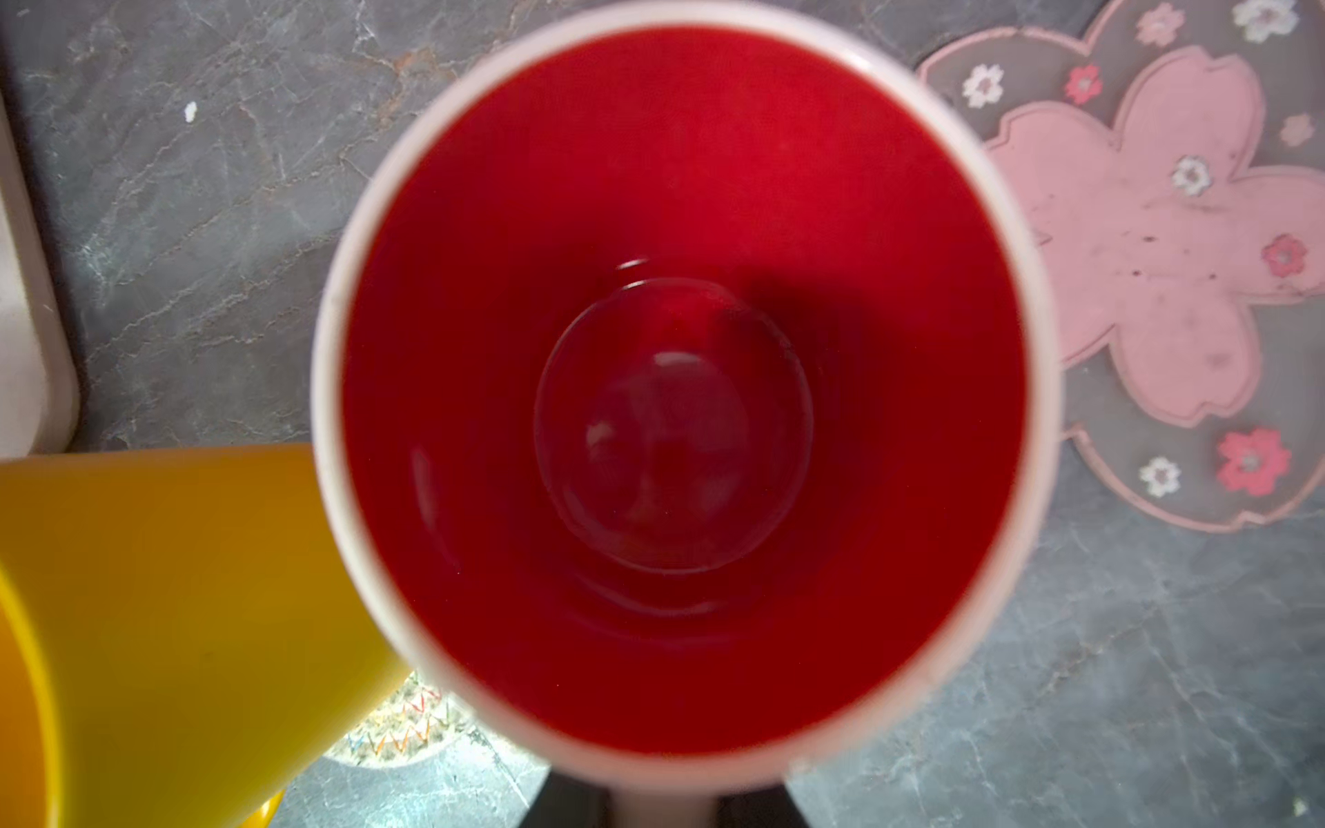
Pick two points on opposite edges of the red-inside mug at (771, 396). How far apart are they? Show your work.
Real size ~ 8.0 cm
Opposite edges: (313, 396), (1060, 396)
Size in the image = 1060 - 313 = 747 px
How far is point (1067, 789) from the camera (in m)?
0.137
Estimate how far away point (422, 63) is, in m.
0.172
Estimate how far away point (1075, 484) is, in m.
0.139
